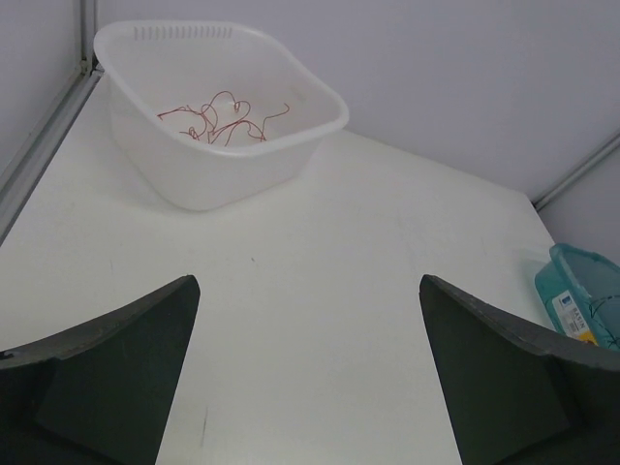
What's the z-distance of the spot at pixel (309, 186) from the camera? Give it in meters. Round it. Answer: 0.71 m
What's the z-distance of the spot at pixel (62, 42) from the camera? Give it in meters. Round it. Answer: 0.66 m
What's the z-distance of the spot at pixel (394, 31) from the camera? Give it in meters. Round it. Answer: 0.72 m
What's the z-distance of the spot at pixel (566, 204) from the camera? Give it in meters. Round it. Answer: 1.04 m
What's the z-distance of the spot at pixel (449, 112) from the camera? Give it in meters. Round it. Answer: 0.86 m
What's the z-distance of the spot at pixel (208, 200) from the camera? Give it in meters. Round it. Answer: 0.55 m
